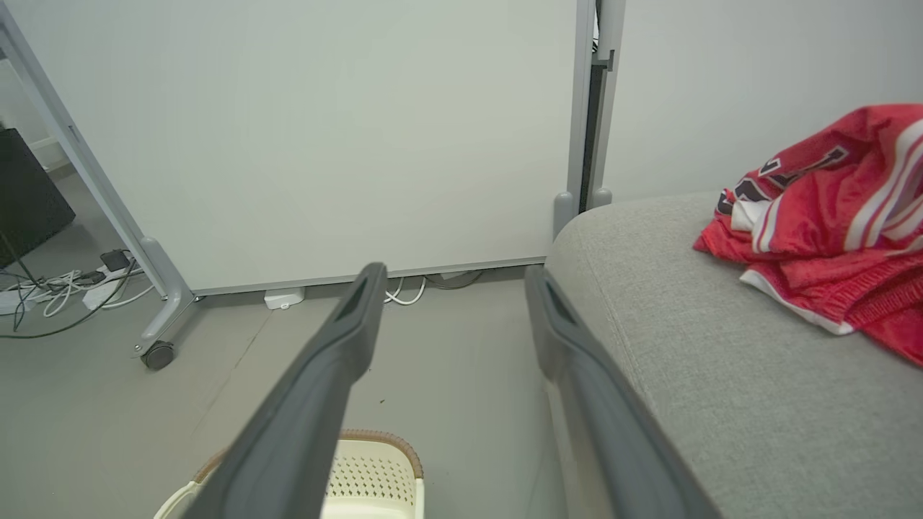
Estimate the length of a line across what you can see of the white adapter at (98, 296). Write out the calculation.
Real size ≈ 12.6 cm
Edge pixels: (83, 302), (124, 287)
Apparent size = √((124 - 83)² + (302 - 287)²) = 44 px
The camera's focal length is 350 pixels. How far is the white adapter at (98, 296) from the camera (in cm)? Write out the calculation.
Depth = focal length × real size / apparent size = 350 × 12.6 / 44 = 100.2 cm
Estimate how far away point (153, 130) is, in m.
0.655
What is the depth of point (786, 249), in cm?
25.2
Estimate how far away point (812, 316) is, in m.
0.242
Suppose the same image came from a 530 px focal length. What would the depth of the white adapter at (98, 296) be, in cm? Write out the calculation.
Depth = focal length × real size / apparent size = 530 × 12.6 / 44 = 151.8 cm
